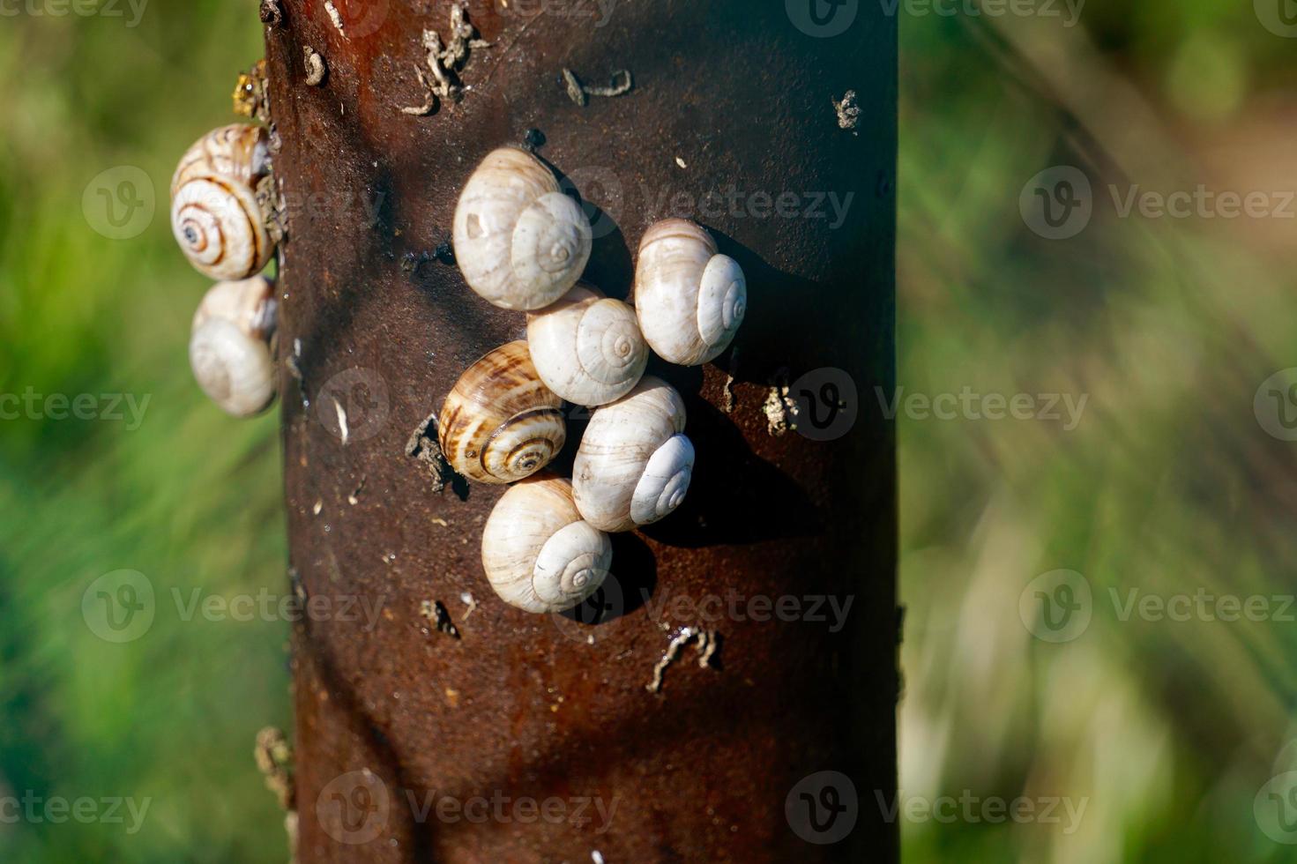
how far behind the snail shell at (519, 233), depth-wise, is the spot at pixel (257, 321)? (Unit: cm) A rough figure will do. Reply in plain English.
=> Around 6 centimetres deeper.
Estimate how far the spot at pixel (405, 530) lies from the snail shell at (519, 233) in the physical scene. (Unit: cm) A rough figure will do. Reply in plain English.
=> It's about 4 centimetres.
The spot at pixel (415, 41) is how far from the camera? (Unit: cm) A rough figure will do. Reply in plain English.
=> 15 centimetres or so.
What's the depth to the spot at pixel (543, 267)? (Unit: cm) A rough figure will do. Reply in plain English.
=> 14 centimetres.
